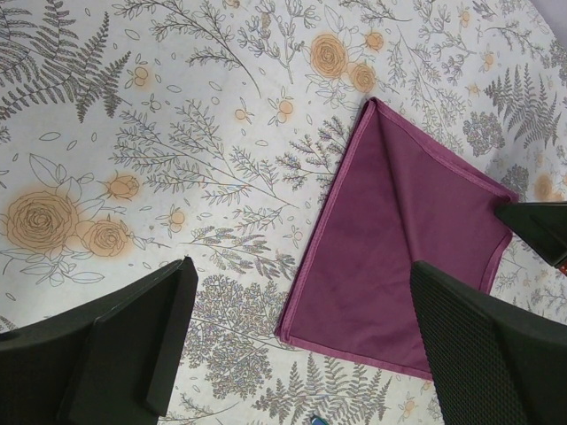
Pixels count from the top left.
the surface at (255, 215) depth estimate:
32.8 cm
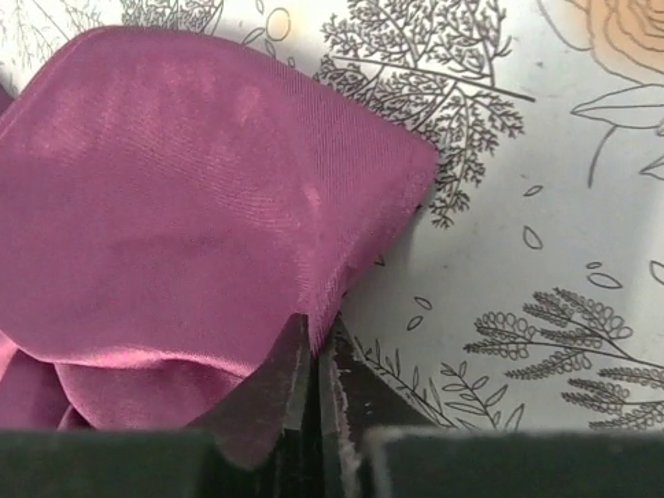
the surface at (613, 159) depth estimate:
11.2 cm
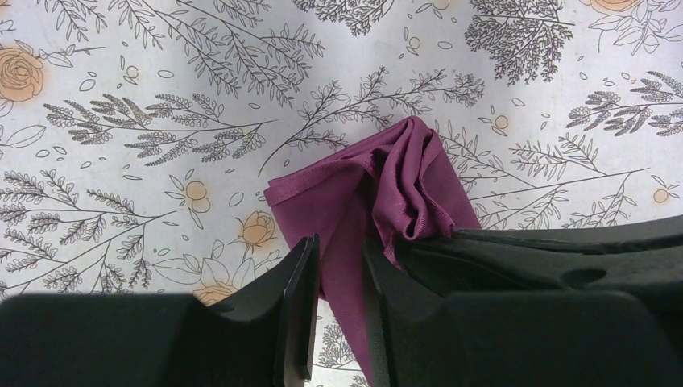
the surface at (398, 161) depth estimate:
14.7 cm
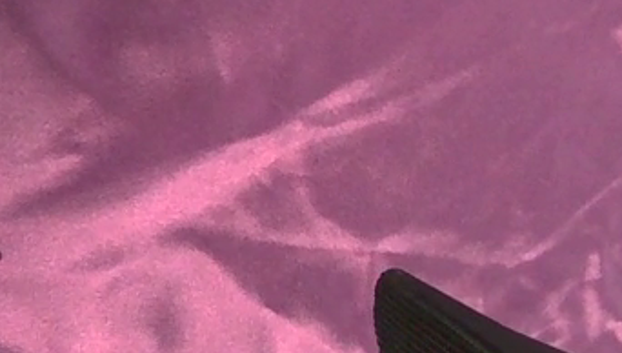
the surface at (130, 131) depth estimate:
18.0 cm
